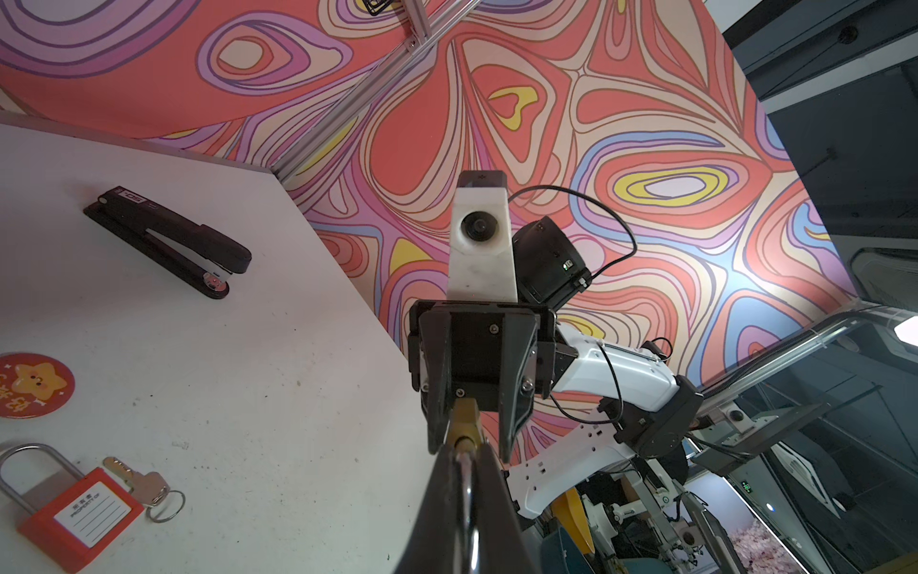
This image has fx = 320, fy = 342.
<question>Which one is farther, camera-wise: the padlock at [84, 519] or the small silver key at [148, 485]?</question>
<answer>The small silver key.</answer>
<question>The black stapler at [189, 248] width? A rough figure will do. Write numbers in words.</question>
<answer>Six centimetres.</answer>
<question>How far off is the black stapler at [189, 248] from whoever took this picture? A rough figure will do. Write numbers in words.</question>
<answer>Thirty-nine centimetres.</answer>
